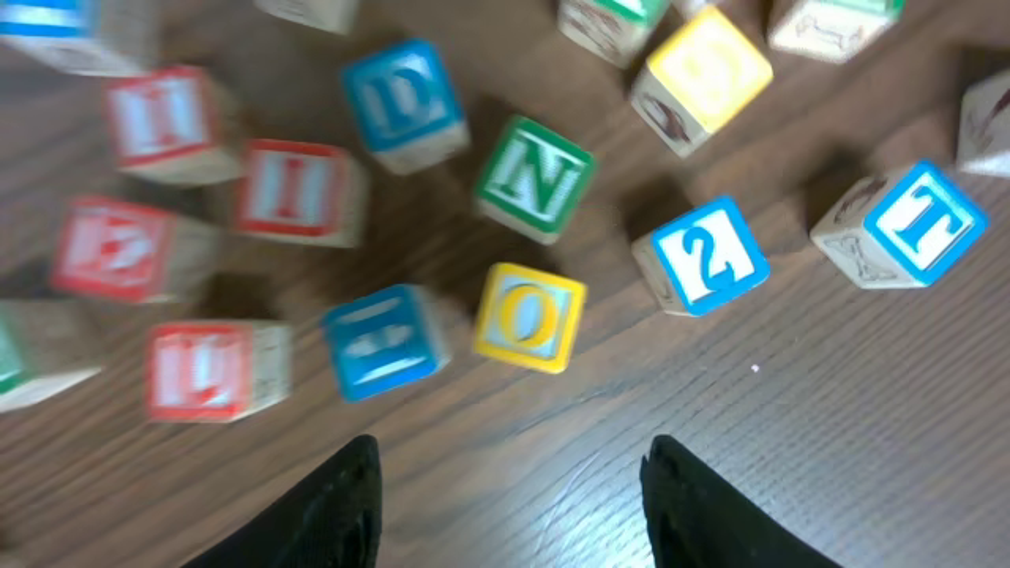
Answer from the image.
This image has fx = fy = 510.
**Question:** If the picture were rotated 90 degrees to the right, would the block seen at (398, 85) sit below or above the yellow-faced wooden cube seen at (706, 73)?
(a) above (b) below
**Answer:** (a) above

**Question:** To spot the yellow-faced wooden cube seen at (706, 73) near the end of an edge-to-edge sweep of the photo, should the sweep begin at the right or left edge?
(a) right (b) left
**Answer:** (b) left

